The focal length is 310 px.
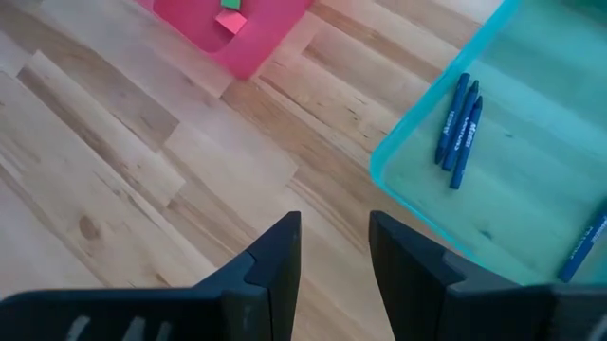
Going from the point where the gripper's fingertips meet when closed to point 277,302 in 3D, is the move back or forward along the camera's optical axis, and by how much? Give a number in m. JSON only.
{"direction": "back", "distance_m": 0.045}

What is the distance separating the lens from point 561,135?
0.873ft

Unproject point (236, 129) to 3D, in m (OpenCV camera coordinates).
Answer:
(-0.077, -0.044, 0.322)

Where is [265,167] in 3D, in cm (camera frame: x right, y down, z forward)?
(-4.5, -0.4, 31.0)

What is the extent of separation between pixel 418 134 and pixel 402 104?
3.3 cm

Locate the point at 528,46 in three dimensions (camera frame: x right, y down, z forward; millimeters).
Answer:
(204, -116, 283)

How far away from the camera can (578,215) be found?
254 millimetres

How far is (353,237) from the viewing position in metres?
0.283

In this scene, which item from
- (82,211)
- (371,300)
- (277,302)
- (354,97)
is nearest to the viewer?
(277,302)

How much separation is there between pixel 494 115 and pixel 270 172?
216 mm

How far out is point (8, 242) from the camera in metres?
0.345

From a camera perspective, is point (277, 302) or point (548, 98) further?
point (548, 98)

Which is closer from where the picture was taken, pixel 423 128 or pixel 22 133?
pixel 423 128

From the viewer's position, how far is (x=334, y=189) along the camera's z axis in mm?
294

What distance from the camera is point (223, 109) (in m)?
0.329

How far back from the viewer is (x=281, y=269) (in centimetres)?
6.6

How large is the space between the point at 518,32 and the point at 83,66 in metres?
0.481

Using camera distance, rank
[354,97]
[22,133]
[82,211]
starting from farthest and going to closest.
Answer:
[22,133], [82,211], [354,97]

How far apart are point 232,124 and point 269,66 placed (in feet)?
0.241

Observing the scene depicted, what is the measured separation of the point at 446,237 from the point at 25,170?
469 mm

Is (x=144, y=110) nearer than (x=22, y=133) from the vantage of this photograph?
Yes

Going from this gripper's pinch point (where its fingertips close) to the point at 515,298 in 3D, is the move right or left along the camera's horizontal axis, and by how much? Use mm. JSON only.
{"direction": "right", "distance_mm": 18}

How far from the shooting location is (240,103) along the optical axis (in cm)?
32.7

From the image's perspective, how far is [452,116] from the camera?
0.278 metres

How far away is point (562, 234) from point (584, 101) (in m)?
0.119

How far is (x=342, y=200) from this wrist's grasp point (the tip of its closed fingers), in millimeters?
183

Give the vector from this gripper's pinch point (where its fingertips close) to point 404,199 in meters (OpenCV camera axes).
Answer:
(0.076, 0.007, 0.172)
